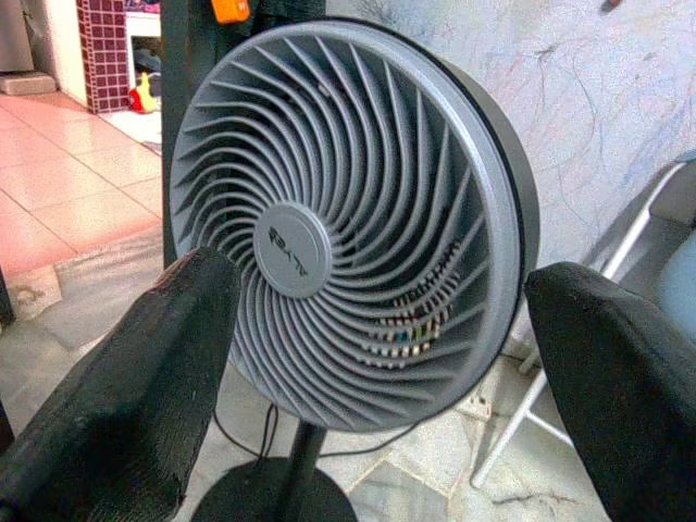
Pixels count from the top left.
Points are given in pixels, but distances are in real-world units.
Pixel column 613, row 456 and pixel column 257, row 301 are 26.7 cm apart.
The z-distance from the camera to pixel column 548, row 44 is 93.7 cm.
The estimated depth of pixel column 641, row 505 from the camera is 6.5 cm.
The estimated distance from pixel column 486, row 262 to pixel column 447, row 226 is 2.7 cm.
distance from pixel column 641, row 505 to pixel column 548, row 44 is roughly 107.3 cm
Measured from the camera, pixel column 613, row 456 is 7.1 cm away.
